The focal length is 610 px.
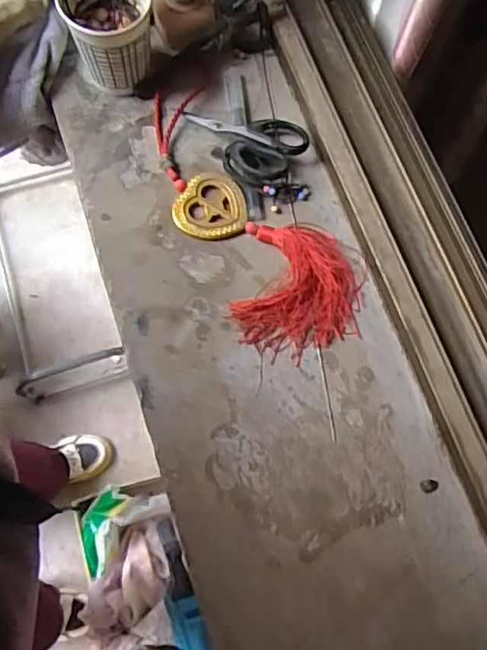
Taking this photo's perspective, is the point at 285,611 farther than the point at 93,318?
No

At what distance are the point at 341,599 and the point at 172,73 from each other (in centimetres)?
43.8

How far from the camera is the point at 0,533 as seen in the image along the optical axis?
18.85 inches

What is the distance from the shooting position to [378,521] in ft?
1.401

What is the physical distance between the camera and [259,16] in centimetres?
54.1

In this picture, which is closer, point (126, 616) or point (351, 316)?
point (351, 316)

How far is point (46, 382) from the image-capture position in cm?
144.3

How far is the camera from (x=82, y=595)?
1304 mm

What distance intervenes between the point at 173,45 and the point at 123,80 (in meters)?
0.061

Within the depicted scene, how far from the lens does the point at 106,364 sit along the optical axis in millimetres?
1451

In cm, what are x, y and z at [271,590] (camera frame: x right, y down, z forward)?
(1.9, 17.8, 41.0)

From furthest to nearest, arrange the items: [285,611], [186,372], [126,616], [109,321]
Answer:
[109,321]
[126,616]
[186,372]
[285,611]

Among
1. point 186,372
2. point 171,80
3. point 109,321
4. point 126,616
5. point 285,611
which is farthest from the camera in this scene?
point 109,321

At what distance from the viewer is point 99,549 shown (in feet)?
3.995

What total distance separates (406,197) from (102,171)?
0.250m

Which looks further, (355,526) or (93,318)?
(93,318)

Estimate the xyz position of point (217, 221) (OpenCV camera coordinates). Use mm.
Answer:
(-21, -84, 488)

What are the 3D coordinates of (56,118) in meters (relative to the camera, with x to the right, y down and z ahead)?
(-0.159, -0.176, 0.517)

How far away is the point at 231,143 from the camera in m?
0.503

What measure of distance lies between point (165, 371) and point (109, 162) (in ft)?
0.607

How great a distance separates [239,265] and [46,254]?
1.170 m

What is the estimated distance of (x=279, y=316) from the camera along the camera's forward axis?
463mm

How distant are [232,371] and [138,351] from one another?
0.237 ft
